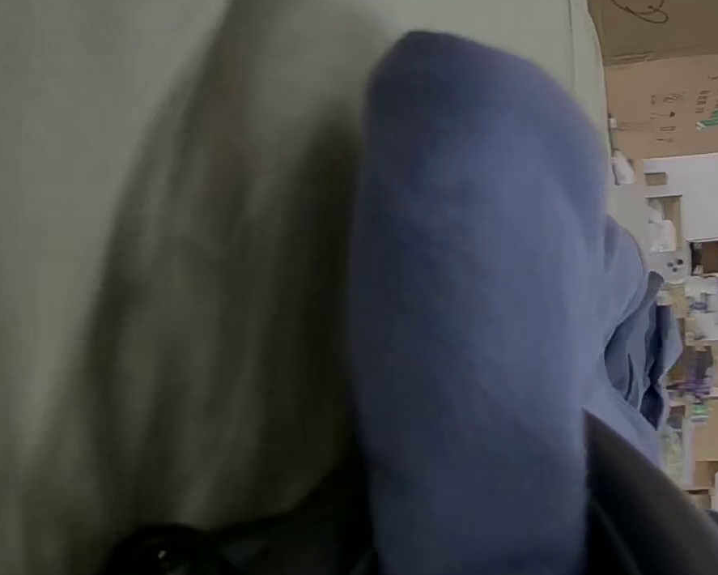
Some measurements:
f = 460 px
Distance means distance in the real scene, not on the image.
A straight line from the spot at <597, 30> to the spot at <701, 224> would be 2.47 m long.
From the look of it, the spot at <700, 383> is 1.68 m from the camera.
The spot at <597, 30> lies at roughly 0.65 m from the camera.
The spot at <667, 210> and the spot at <701, 224> differ in depth, and the closer of them is the spot at <667, 210>.
